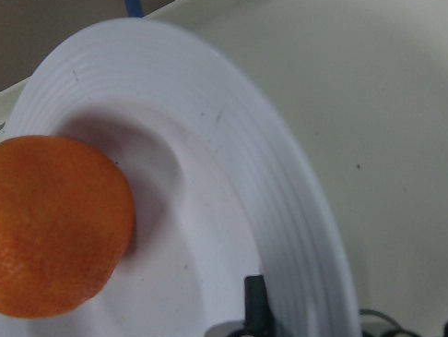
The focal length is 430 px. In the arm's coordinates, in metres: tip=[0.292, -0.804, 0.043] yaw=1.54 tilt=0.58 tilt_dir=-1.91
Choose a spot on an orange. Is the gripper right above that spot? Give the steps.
Orange: at (43, 218)
Spot straight below the gripper: (307, 287)
Gap right in the picture: about -0.068 m
Gap up in the picture: about 0.035 m
Picture right, in the arm's axes = (cos(yaw), sin(yaw)) = (cos(1.54), sin(1.54)) = (0.031, 1.000)
Picture up, in the arm's axes = (-sin(yaw), cos(yaw)) = (-1.000, 0.031)
Move = gap right * picture right + gap up * picture up = -0.068 * (0.031, 1.000) + 0.035 * (-1.000, 0.031) = (-0.037, -0.067) m
New position = tip + move = (0.292, -0.804) + (-0.037, -0.067) = (0.255, -0.871) m
Distance to move = sqrt((-0.037)^2 + (-0.067)^2) = 0.077 m
Lined up (within 0.02 m)? 0.077 >= 0.02, so no
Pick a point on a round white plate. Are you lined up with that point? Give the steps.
Round white plate: at (154, 102)
Spot straight below the gripper: (307, 287)
Gap right in the picture: about -0.022 m
Gap up in the picture: about 0.074 m
Picture right, in the arm's axes = (cos(yaw), sin(yaw)) = (cos(1.54), sin(1.54)) = (0.031, 1.000)
Picture up, in the arm's axes = (-sin(yaw), cos(yaw)) = (-1.000, 0.031)
Move = gap right * picture right + gap up * picture up = -0.022 * (0.031, 1.000) + 0.074 * (-1.000, 0.031) = (-0.075, -0.020) m
New position = tip + move = (0.292, -0.804) + (-0.075, -0.020) = (0.217, -0.824) m
Distance to move = sqrt((-0.075)^2 + (-0.020)^2) = 0.078 m
Lined up (within 0.02 m)? 0.078 >= 0.02, so no
